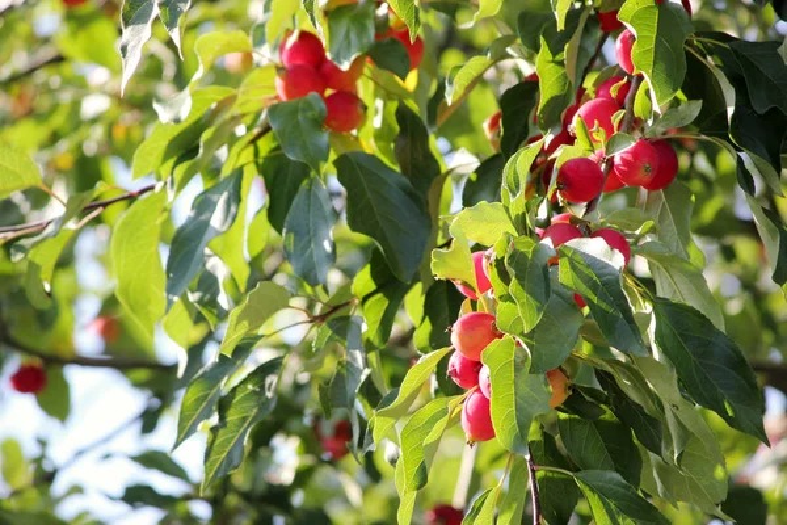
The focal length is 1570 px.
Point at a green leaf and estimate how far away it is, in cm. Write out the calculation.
Pixel: (141, 263)
Edges: (139, 200), (142, 332)
Apparent span = sqrt((142 - 139)**2 + (332 - 200)**2) = 132 px
Actual span ~ 7.6 cm
Distance = focal length * actual span / apparent span = 1570 * 7.6 / 132 = 90.4 cm
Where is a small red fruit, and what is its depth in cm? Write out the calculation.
Pixel: (476, 418)
Edges: (474, 390), (479, 440)
Apparent span = sqrt((479 - 474)**2 + (440 - 390)**2) = 50 px
Actual span ~ 2.2 cm
Distance = focal length * actual span / apparent span = 1570 * 2.2 / 50 = 69.1 cm
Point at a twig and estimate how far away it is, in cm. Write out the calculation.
Pixel: (623, 129)
Edges: (585, 215), (640, 76)
Apparent span = sqrt((640 - 585)**2 + (215 - 76)**2) = 149 px
Actual span ~ 7.1 cm
Distance = focal length * actual span / apparent span = 1570 * 7.1 / 149 = 74.8 cm
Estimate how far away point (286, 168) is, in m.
0.862
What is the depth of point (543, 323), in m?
0.644
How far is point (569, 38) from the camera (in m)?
0.800
